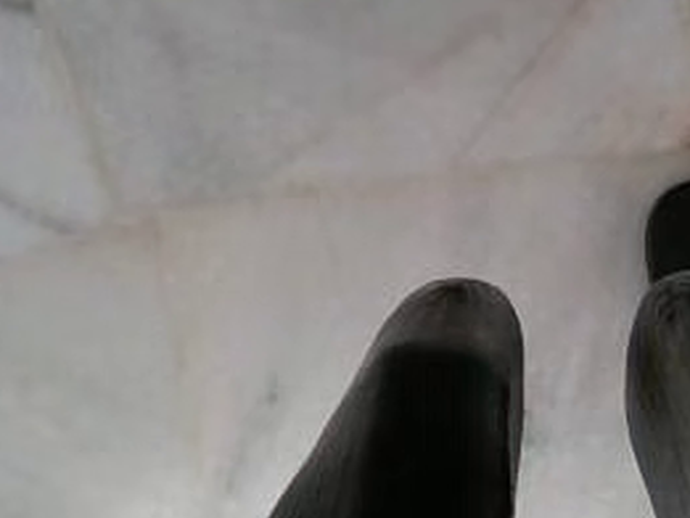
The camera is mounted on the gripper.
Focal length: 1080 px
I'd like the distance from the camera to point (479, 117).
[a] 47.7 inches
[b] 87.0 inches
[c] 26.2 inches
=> c
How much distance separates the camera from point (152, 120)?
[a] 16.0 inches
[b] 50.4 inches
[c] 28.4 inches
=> c
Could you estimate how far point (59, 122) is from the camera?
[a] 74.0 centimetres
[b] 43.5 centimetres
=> a
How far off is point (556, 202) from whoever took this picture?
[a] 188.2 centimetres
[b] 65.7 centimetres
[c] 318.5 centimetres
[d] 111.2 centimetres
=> b
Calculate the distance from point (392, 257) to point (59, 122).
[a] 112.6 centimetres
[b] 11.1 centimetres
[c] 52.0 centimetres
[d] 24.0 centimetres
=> d
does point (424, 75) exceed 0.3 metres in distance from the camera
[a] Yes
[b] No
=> a
